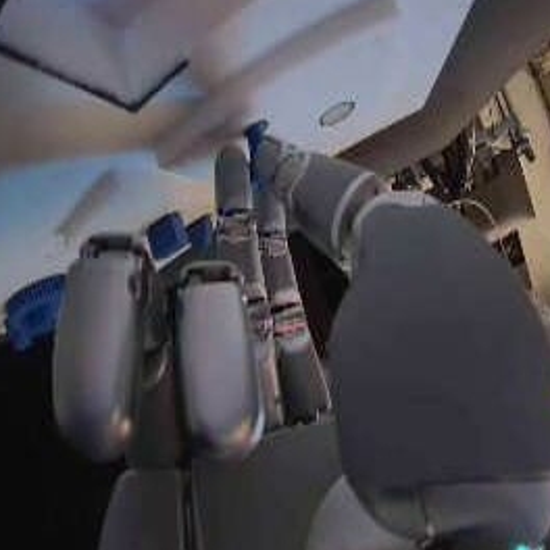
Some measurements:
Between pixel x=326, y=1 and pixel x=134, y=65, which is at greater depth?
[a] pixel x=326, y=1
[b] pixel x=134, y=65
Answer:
[a] pixel x=326, y=1
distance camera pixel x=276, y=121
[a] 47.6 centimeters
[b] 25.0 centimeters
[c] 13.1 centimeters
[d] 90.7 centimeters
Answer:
[c] 13.1 centimeters
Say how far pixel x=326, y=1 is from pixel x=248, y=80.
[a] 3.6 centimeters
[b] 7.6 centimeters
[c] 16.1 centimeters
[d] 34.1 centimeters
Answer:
[a] 3.6 centimeters
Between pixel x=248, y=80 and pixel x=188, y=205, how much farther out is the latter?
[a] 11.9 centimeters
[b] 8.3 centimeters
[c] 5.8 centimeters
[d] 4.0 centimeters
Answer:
[b] 8.3 centimeters
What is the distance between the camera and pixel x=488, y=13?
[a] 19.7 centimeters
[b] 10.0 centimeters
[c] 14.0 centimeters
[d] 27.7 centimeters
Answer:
[b] 10.0 centimeters
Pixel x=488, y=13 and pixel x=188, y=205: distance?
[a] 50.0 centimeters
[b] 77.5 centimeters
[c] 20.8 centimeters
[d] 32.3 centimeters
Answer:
[c] 20.8 centimeters
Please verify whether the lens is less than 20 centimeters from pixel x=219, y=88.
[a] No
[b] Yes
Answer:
[b] Yes
